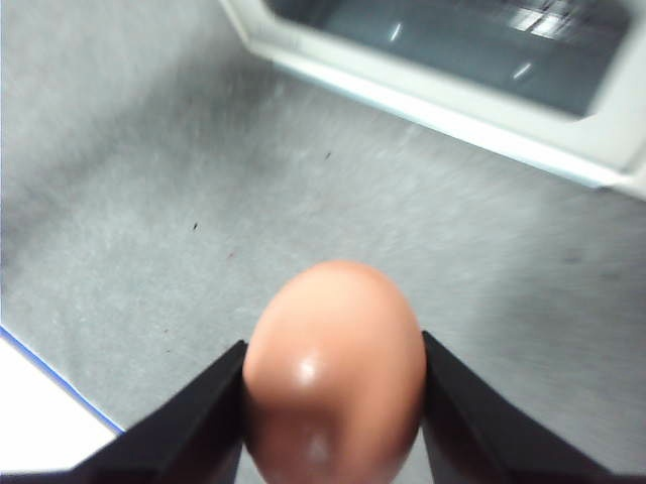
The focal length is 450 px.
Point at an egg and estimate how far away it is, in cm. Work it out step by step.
Pixel: (335, 365)
Opposite edges: (243, 372), (425, 372)
Size in pixels = 425 − 243 = 182 px
Real size ≈ 3.9 cm
Depth = focal length × real size ÷ size in pixels = 450 × 3.9 ÷ 182 = 9.6 cm
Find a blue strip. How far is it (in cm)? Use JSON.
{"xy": [50, 372], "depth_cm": 36.3}
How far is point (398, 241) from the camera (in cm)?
33.2
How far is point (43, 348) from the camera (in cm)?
37.1
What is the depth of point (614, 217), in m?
0.303
